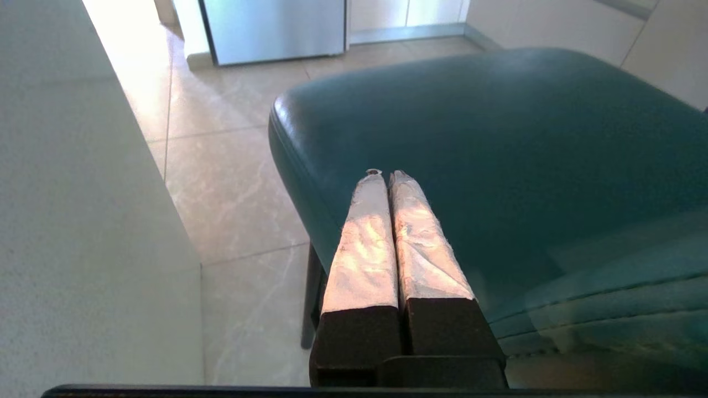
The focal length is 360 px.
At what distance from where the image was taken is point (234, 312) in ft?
2.74

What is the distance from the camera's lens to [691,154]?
0.29m

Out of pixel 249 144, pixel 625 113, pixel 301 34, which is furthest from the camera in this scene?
pixel 301 34

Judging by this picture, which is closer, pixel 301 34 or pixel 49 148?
pixel 49 148

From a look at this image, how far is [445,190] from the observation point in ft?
0.84

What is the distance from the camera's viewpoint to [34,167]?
28.2cm

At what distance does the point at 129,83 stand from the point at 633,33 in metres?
1.95

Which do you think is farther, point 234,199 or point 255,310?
point 234,199

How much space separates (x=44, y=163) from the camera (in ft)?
0.97

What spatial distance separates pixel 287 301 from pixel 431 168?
2.257ft

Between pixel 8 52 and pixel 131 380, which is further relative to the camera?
pixel 131 380

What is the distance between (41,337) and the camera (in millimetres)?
257

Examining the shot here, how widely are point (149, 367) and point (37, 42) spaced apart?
0.39m

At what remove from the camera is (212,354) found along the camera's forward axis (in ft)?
2.51

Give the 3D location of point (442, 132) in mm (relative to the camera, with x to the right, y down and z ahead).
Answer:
(73, -60, 301)

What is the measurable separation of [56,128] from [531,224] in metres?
0.41

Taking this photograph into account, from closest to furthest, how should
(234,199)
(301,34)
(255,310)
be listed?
(255,310), (234,199), (301,34)

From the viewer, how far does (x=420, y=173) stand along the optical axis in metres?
0.27

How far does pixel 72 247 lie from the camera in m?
0.32

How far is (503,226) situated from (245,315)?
0.74 meters

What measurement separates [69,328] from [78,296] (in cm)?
3.1

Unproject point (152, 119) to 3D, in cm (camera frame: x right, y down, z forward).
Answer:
(-78.2, -32.1, 135.7)

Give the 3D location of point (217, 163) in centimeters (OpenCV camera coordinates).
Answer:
(-47.0, -13.5, 120.4)
